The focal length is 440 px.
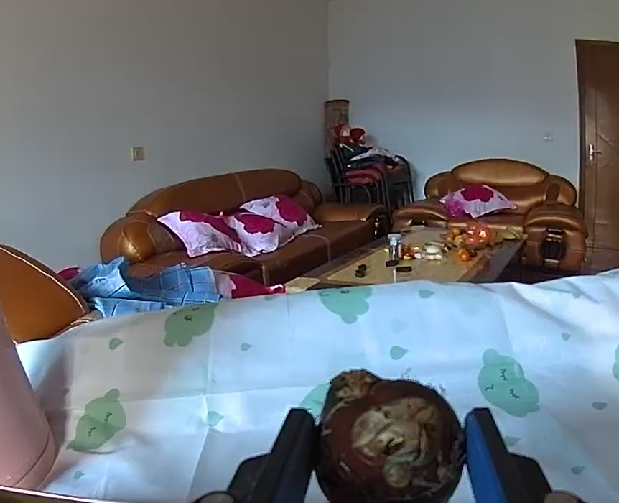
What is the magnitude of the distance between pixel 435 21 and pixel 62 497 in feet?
15.49

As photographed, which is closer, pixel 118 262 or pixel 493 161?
pixel 118 262

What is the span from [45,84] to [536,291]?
2699 millimetres

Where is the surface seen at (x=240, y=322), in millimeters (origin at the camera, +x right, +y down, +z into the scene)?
(-57, 56, 353)

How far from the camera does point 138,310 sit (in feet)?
3.83

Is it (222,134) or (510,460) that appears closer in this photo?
(510,460)

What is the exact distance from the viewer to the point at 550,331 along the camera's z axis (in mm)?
316

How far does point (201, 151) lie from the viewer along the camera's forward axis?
322.4cm

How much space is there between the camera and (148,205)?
262.1cm

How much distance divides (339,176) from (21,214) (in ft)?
9.49

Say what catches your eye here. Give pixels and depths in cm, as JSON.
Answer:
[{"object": "tablecloth", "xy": [258, 350], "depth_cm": 33.5}, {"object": "dark brown fruit", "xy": [391, 450], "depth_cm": 9.6}]

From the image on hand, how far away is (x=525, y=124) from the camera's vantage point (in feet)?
12.15

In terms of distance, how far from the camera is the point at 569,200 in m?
3.21

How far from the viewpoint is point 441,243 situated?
207.8cm

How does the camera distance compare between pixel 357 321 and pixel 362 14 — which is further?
pixel 362 14

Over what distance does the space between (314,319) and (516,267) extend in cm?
204.1

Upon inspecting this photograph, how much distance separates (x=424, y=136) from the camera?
13.885 feet

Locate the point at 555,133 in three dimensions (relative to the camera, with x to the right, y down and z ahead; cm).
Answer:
(224.5, -119.2, 357.3)
